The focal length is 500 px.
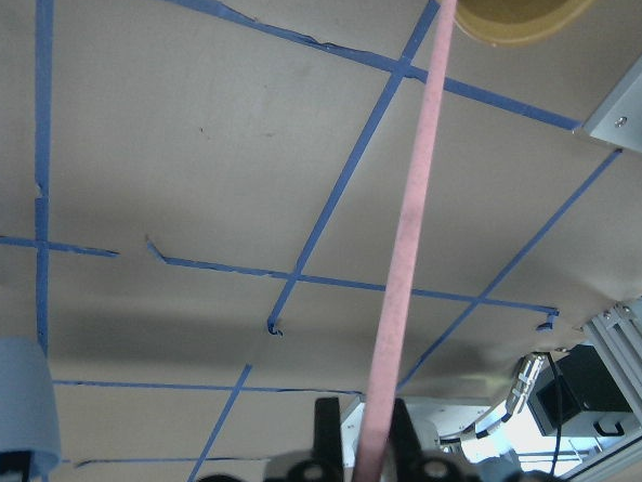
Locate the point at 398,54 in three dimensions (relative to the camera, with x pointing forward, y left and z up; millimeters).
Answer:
(371, -57, 136)

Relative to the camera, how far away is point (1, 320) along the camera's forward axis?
0.51 metres

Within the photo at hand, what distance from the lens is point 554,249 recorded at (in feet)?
1.88

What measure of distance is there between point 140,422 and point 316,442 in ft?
2.17

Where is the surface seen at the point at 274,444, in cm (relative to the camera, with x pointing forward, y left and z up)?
(84.1, 7.8, -34.2)

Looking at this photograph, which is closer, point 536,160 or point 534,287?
point 536,160

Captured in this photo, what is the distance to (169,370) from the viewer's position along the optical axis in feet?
2.05

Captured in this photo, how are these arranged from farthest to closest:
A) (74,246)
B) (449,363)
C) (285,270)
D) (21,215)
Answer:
(449,363), (285,270), (74,246), (21,215)

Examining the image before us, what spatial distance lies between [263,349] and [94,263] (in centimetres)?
23.6

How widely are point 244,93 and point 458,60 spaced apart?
0.16m

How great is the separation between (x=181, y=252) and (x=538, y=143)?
1.131 feet

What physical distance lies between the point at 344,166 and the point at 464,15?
0.21 meters

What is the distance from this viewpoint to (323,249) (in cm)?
51.0

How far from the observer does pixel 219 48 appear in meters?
0.34

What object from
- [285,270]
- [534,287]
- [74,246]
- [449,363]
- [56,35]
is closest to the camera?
[56,35]

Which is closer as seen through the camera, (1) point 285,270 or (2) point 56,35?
(2) point 56,35

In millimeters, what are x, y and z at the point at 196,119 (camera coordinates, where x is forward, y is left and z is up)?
(382, 94, 91)

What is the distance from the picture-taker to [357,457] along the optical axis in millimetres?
129

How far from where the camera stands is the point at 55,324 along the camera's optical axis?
0.52m

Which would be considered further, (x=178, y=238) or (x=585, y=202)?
(x=585, y=202)

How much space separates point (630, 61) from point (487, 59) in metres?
0.13

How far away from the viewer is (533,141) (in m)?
0.45

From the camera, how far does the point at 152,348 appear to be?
58.4 cm
